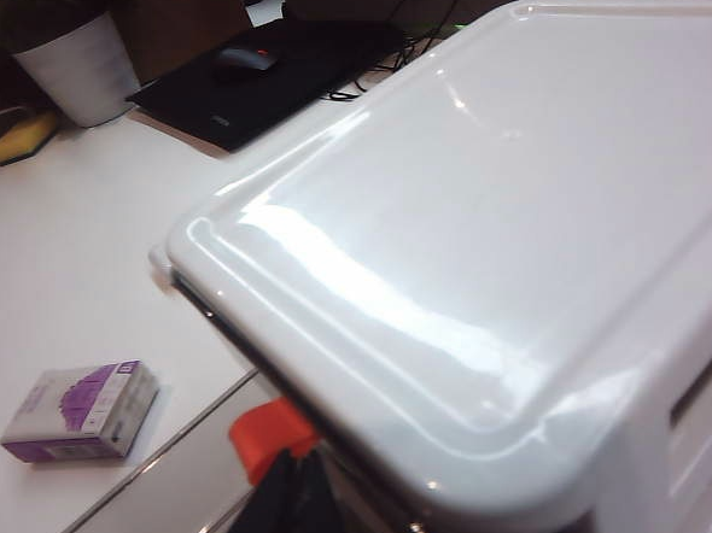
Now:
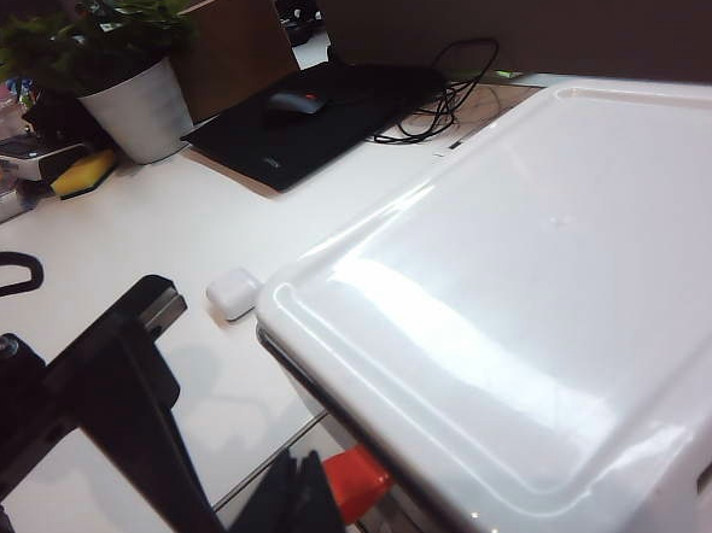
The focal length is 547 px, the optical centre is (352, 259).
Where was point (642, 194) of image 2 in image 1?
[603, 104]
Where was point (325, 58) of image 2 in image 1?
[279, 15]
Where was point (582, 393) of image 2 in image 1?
[532, 316]
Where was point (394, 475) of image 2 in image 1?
[316, 424]
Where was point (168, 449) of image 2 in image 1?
moved
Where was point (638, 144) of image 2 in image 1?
[600, 55]
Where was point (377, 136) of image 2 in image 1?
[332, 94]
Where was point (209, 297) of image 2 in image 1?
[151, 261]
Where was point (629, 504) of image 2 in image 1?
[588, 440]
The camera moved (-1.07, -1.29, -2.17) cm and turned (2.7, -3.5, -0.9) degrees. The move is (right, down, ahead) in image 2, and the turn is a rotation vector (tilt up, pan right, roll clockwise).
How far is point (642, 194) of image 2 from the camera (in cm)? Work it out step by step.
In image 1: (603, 104)
Lens distortion: small
With the camera's turn undone = (603, 104) rotated by (-2.7, 3.5, 0.9) degrees = (644, 131)
Shift in y = 131 − 194 = -63 px
Pixels from centre = 131 − 259 = -128 px
Depth = (focal length × move down − pixels from centre × move ahead) ÷ shift = (547 × (-1.29) − (-128) × (-2.17)) ÷ (-63) = (-705.63 − 277.76) ÷ (-63) = -983.39 ÷ (-63) = 15.6 cm
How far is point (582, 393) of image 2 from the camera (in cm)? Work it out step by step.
In image 1: (532, 316)
Lens distortion: small
With the camera's turn undone = (532, 316) rotated by (-2.7, 3.5, 0.9) degrees = (570, 347)
Shift in y = 347 − 393 = -46 px
Pixels from centre = 347 − 259 = 88 px
Depth = (focal length × move down − pixels from centre × move ahead) ÷ shift = (547 × (-1.29) − 88 × (-2.17)) ÷ (-46) = (-705.63 − (-190.96)) ÷ (-46) = -514.67 ÷ (-46) = 11.2 cm
